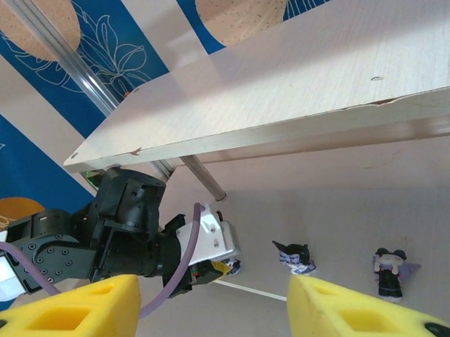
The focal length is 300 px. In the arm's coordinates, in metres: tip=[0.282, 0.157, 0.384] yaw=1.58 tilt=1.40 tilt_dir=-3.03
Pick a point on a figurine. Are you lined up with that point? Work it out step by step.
Figurine: at (295, 255)
Spot straight below the gripper: (252, 326)
Error right in the image ~ -0.027 m, after correcting for the viewing angle (in raw pixels, the point is right of the landing spot)
Error up in the image ~ 0.200 m
Image right, in the arm's axes = (cos(yaw), sin(yaw)) = (cos(1.58), sin(1.58)) = (-0.009, 1.000)
Image up, in the arm's axes = (-sin(yaw), cos(yaw)) = (-1.000, -0.009)
Move = error right * image right + error up * image up = -0.027 * (-0.009, 1.000) + 0.200 * (-1.000, -0.009) = (-0.200, -0.029) m
Target = tip + move = (0.282, 0.157) + (-0.200, -0.029) = (0.082, 0.128) m
Length of the move = sqrt((-0.200)**2 + (-0.029)**2) = 0.202 m
Lined up (within 0.02 m)? 0.202 >= 0.02, so no
